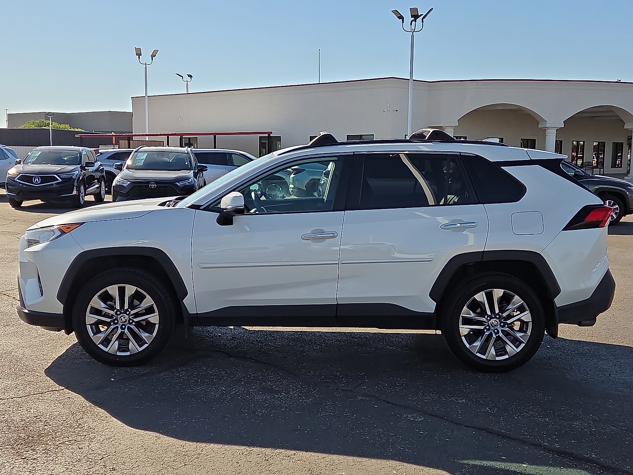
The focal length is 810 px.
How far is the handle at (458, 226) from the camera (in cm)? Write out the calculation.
Edges: (440, 226), (477, 224)
Actual size: about 26.4 cm
Size in pixels = sqrt((477 - 440)^2 + (226 - 224)^2) = 37 px
Distance from the camera = focal length * actual size / size in pixels = 810 * 26.4 / 37 = 577.9 cm
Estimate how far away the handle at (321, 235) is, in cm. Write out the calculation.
Edges: (300, 236), (337, 233)
Actual size: about 26.1 cm
Size in pixels = sqrt((337 - 300)^2 + (236 - 233)^2) = 37 px
Distance from the camera = focal length * actual size / size in pixels = 810 * 26.1 / 37 = 571.4 cm
